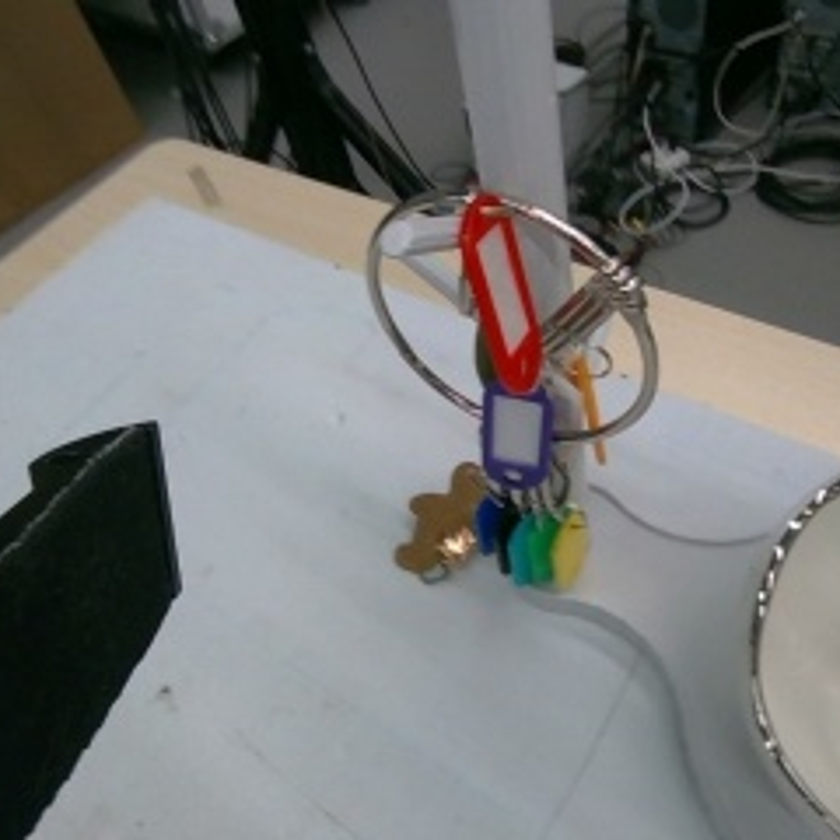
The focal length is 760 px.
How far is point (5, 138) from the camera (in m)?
1.699
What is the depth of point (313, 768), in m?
0.300
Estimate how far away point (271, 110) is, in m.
1.328
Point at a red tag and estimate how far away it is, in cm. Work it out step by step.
Pixel: (491, 236)
Edge pixels: (477, 198), (524, 392)
Size in pixels = √((524 - 477)² + (392 - 198)²) = 200 px
Physical size ≈ 4.6 cm
Distance from the camera = focal length × physical size / size in pixels = 760 × 4.6 / 200 = 17.5 cm
